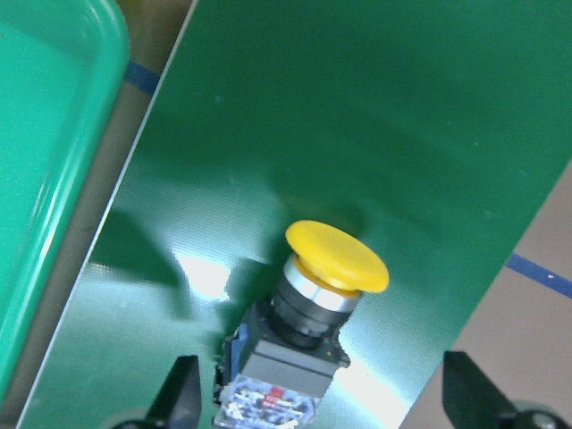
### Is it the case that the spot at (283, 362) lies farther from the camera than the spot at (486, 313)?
No

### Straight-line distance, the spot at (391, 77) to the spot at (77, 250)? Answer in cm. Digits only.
17.0

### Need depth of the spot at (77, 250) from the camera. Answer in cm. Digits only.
21.0

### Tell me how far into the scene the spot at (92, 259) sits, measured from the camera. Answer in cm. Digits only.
14.6

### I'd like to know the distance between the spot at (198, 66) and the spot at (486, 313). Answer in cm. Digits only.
23.0

